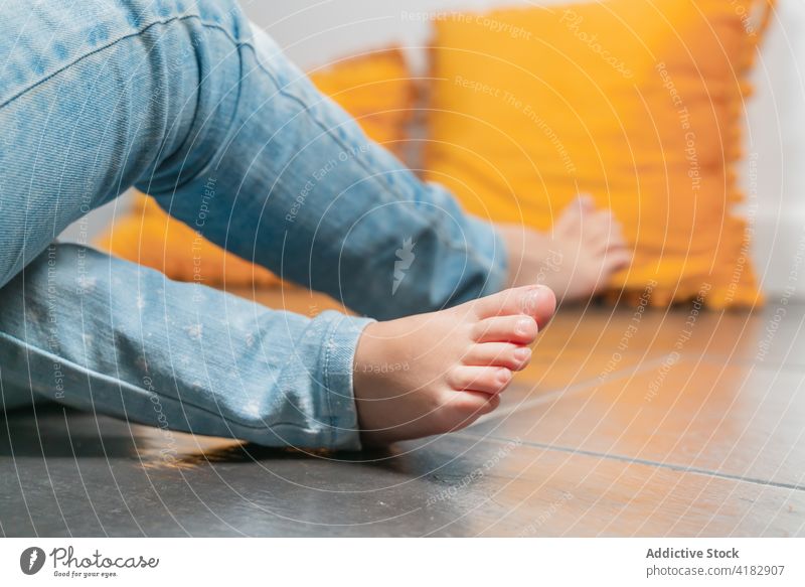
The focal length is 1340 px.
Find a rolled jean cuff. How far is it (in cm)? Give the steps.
Pixel: (341, 381)
Opposite edges: (339, 449), (342, 314)
Size in pixels = √((342 - 339)² + (449 - 314)²) = 135 px
Actual size ≈ 6.5 cm
Depth = focal length · actual size / size in pixels = 1340 · 6.5 / 135 = 64.5 cm
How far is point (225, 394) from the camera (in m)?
0.65
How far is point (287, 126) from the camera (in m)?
0.73
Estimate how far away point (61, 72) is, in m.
0.61
